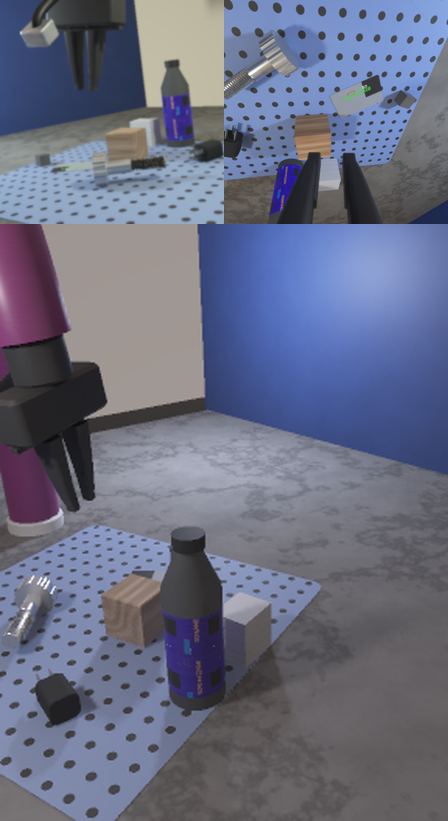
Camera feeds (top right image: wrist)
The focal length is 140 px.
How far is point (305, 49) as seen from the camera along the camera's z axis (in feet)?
0.630

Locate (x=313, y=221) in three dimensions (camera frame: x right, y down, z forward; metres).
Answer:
(-0.088, 0.433, 0.543)

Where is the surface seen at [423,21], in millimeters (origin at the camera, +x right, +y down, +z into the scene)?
(119, -122, 197)

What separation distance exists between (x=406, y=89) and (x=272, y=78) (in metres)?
0.224

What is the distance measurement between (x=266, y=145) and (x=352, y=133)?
175 millimetres

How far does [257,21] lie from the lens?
167 mm

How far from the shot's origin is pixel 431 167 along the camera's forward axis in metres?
0.441

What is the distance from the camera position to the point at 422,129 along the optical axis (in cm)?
32.9

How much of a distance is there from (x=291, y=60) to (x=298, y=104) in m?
0.087

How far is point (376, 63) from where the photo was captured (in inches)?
8.65

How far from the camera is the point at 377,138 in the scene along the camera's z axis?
1.044 ft

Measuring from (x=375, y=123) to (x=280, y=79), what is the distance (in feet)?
0.647

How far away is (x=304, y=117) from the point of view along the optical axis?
24.4 cm

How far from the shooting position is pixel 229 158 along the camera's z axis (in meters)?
0.282

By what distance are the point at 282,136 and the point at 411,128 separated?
0.278 metres

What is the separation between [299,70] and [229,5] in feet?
0.319

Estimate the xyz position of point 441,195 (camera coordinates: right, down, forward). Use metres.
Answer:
(0.448, 0.355, 0.595)

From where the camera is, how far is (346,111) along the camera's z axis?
0.261 m
